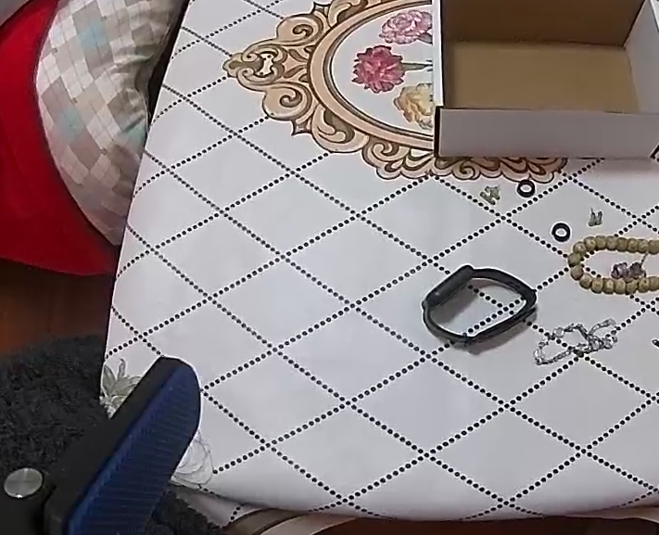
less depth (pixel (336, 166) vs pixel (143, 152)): pixel (336, 166)
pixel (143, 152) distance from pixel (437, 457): 14.8 inches
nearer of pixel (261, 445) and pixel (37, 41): pixel (261, 445)
